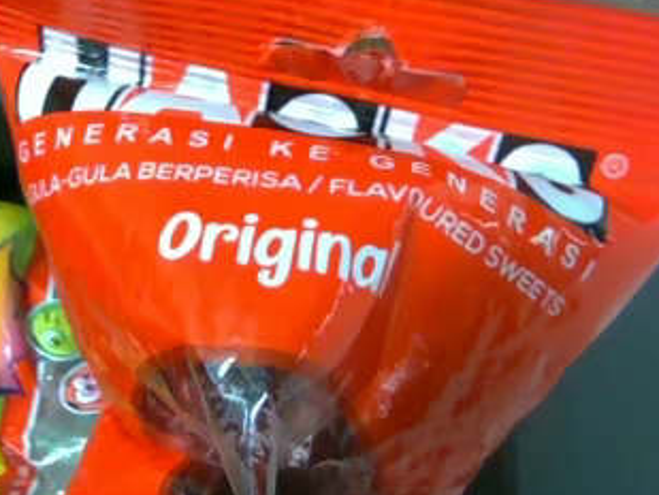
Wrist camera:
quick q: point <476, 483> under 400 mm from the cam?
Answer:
yes
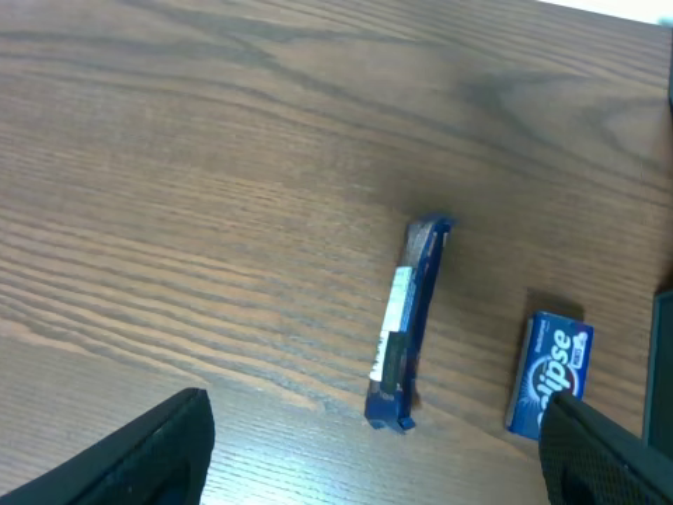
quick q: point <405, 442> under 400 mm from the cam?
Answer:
yes
